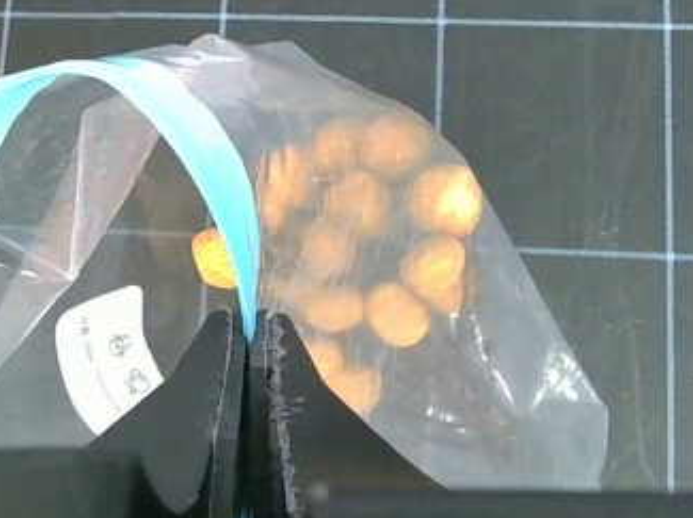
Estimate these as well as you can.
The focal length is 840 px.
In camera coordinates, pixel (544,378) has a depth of 14.7 inches.
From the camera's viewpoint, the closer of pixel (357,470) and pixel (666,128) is pixel (357,470).
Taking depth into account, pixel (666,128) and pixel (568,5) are 2.9 inches apart.
